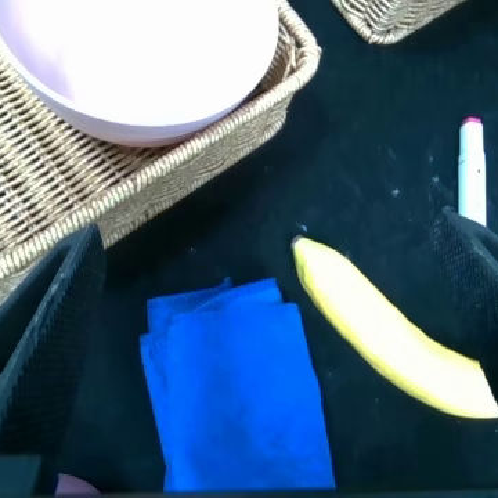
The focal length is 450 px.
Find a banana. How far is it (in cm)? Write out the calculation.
Location: (439, 375)
Endpoints: (295, 262), (493, 418)
Apparent size = sqrt((493 - 295)**2 + (418 - 262)**2) = 252 px
True size ~ 15.1 cm
Depth = focal length * true size / apparent size = 450 * 15.1 / 252 = 27.0 cm
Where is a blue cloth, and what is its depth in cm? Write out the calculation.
Location: (230, 372)
Endpoints: (153, 406), (314, 378)
Apparent size = sqrt((314 - 153)**2 + (406 - 378)**2) = 163 px
True size ~ 9.0 cm
Depth = focal length * true size / apparent size = 450 * 9.0 / 163 = 24.8 cm
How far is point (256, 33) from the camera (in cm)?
25.1
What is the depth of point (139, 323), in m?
0.27
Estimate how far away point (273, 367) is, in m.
0.24
